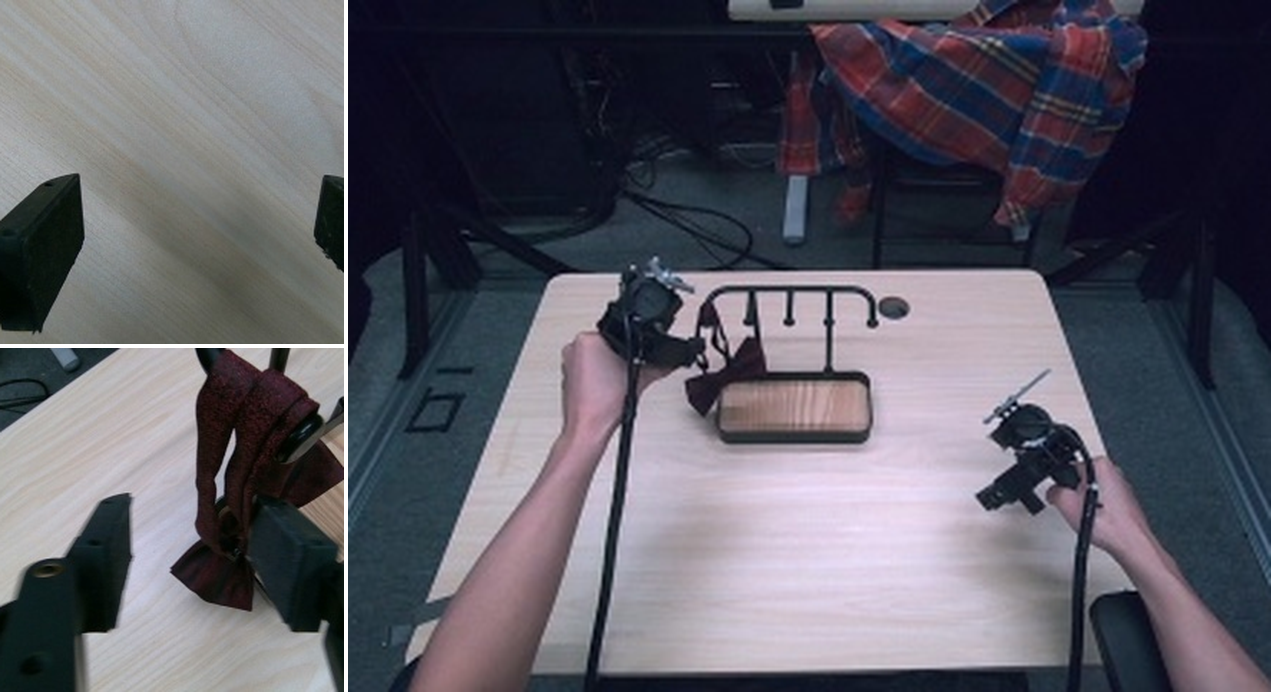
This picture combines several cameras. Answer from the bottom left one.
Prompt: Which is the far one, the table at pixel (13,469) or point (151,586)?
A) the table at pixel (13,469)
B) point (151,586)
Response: A)

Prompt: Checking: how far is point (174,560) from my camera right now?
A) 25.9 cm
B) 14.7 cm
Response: A)

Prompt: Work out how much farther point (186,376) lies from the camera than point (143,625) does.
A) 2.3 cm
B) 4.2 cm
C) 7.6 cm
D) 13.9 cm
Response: C)

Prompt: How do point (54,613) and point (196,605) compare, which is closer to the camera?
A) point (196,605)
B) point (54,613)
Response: B)

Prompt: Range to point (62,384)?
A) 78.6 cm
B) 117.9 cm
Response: B)

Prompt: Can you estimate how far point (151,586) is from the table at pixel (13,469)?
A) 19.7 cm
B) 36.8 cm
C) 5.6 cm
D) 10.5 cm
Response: A)

